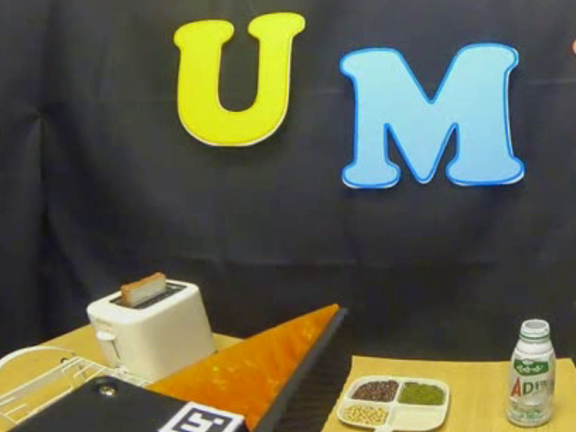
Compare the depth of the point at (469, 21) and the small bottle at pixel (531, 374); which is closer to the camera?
Pretty sure it's the small bottle at pixel (531, 374).
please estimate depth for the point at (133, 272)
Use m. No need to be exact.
Its depth is about 1.07 m.
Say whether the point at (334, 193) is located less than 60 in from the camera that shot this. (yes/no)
yes
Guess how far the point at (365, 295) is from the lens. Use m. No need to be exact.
Roughly 0.91 m from the viewpoint.
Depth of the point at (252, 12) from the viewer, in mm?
Depth: 890 mm.
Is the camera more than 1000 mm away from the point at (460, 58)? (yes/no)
no
